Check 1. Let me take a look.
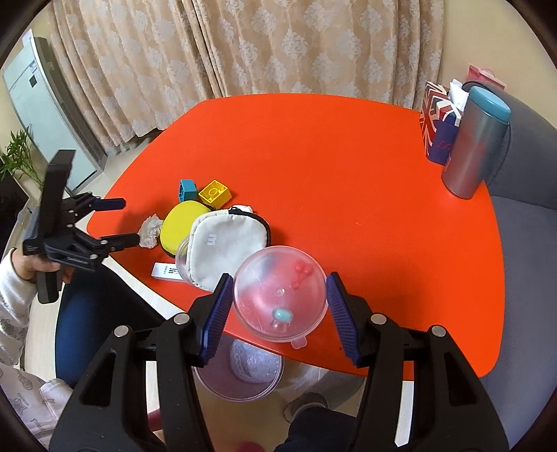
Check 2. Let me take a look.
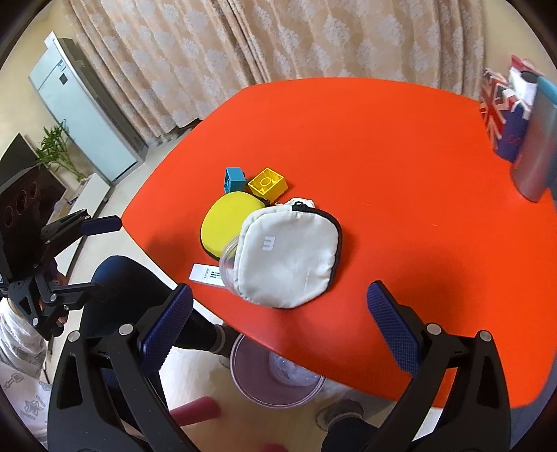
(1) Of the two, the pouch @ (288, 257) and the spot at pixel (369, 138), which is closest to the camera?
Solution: pouch @ (288, 257)
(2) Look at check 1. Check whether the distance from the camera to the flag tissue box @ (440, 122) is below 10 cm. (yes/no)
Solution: No
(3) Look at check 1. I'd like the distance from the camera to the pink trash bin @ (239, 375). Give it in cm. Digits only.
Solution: 50.8
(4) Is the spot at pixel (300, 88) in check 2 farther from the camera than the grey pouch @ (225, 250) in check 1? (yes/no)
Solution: Yes
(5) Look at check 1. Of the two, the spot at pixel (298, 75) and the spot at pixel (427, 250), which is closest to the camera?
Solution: spot at pixel (427, 250)
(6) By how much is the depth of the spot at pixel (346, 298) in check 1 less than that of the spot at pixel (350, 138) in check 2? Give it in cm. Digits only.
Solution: 17.8
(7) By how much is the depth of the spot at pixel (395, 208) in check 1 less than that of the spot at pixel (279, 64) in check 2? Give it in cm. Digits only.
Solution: 73.7
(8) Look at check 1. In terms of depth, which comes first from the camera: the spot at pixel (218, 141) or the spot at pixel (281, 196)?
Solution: spot at pixel (281, 196)
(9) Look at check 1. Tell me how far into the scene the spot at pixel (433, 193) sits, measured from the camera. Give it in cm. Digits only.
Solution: 24.3
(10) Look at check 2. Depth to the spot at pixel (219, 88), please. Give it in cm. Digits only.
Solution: 116.0
